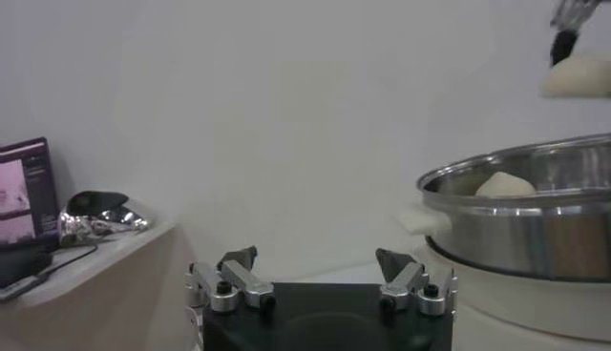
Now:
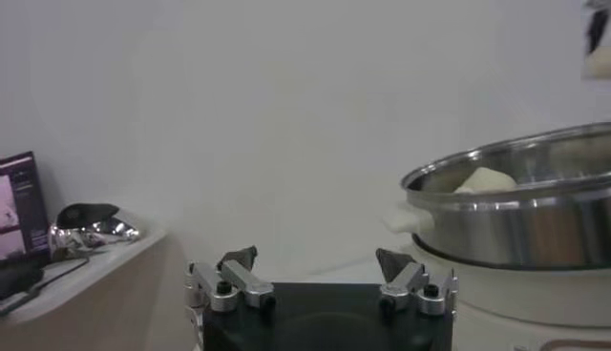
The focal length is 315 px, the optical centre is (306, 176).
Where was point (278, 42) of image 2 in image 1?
[293, 37]
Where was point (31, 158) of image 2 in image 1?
[44, 144]
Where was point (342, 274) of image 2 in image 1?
[348, 273]
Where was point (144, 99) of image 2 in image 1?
[157, 90]
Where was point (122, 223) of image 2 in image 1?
[131, 212]
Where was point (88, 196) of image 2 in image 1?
[98, 184]
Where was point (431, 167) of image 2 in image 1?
[448, 169]
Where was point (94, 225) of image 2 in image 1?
[104, 213]
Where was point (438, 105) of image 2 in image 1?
[453, 107]
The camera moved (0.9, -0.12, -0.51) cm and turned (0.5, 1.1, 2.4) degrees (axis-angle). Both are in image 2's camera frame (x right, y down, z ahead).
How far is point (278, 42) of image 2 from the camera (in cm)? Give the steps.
Same point in image 1: (293, 37)
Lens distortion: small
With the camera's turn undone = (293, 37) rotated by (-0.5, -1.1, -2.4) degrees = (281, 41)
Disparity in x = 281 - 278 = 3 px, too small to triangulate
Depth by eye ≈ 67.4 cm
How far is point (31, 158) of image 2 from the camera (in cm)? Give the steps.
Same point in image 1: (44, 144)
Lens distortion: small
With the camera's turn undone = (44, 144) rotated by (-0.5, -1.1, -2.4) degrees = (33, 158)
Disparity in x = 33 - 31 = 2 px, too small to triangulate
Depth by eye ≈ 69.9 cm
